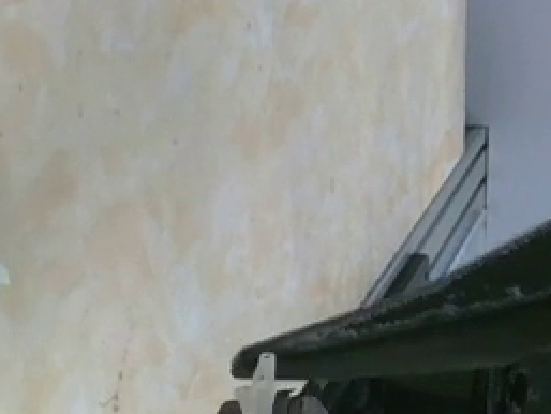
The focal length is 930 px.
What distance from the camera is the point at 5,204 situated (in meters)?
0.238

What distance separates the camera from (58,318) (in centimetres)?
26.2

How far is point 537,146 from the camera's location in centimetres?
77.5

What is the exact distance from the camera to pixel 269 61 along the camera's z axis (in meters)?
0.381

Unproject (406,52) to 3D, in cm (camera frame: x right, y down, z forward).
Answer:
(7.7, -9.0, 56.0)

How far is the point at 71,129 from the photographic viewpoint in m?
0.262

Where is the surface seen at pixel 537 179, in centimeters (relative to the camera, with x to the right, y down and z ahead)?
(22.0, -2.2, 78.8)

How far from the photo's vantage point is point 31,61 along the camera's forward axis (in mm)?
243

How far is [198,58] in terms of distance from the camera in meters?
0.327

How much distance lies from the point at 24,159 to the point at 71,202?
0.083 feet

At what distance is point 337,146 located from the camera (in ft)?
1.517

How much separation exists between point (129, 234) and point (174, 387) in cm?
6.7

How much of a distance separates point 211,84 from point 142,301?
0.083m

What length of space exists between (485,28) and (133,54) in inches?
20.31

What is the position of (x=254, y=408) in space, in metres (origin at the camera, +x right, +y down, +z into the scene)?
(-0.003, 0.032, 0.143)

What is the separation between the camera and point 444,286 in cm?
16.3
